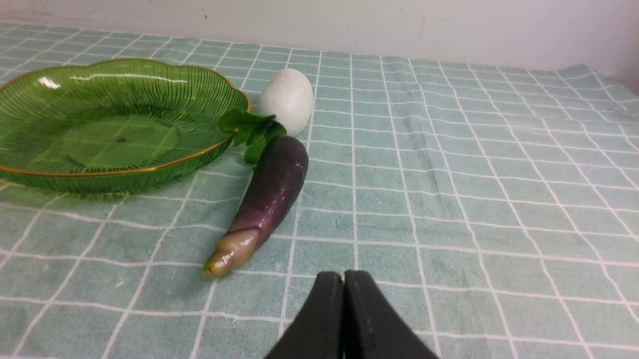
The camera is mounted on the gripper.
Would point (45,197) be more than 6 inches from the camera in this shot?
A. Yes
B. No
A
Would point (95,270) be more than 30 inches from the camera in this shot?
A. Yes
B. No
B
Would point (331,286) be more than 2 inches from the camera in this shot?
A. Yes
B. No
A
Would point (32,158) be more than 11 inches from the camera in this shot?
A. Yes
B. No
A
Would point (248,40) be more than 10 inches from the camera in this shot?
A. No
B. Yes
B
